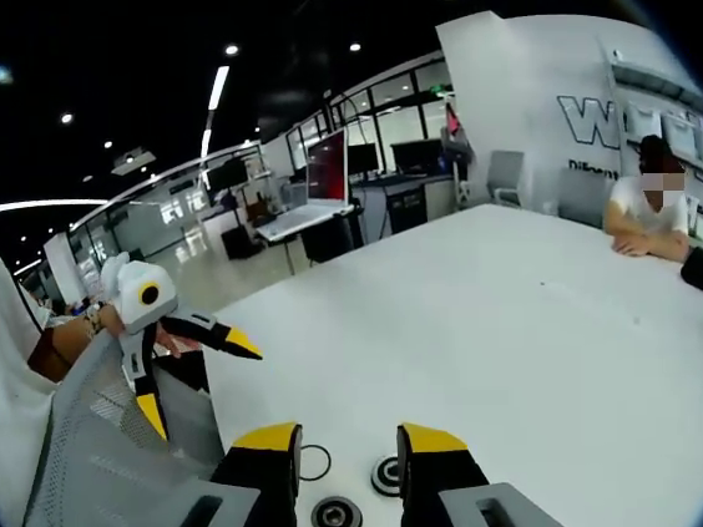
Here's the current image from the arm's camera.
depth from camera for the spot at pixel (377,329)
about 0.401 m

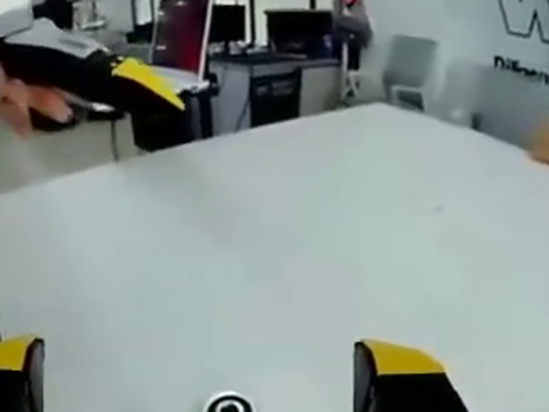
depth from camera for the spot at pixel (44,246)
about 0.375 m

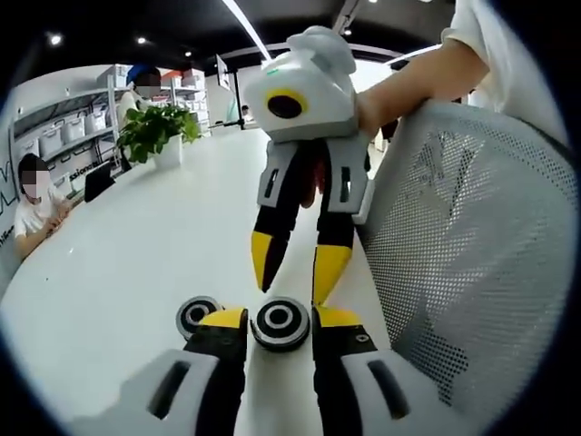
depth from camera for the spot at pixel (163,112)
about 0.551 m

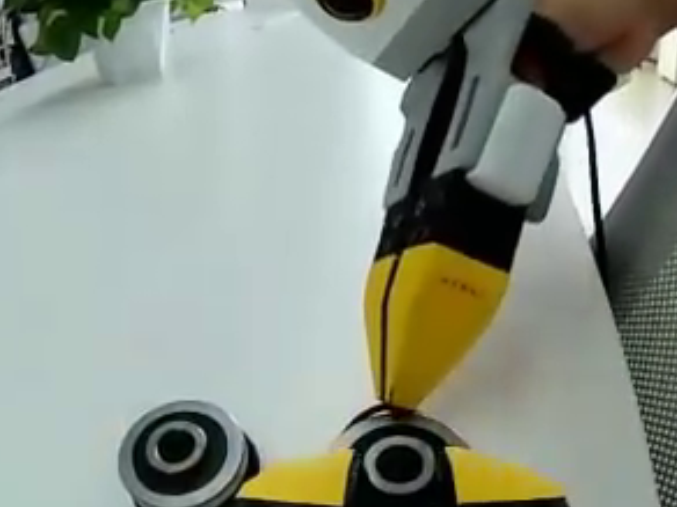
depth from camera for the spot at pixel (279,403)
about 0.170 m

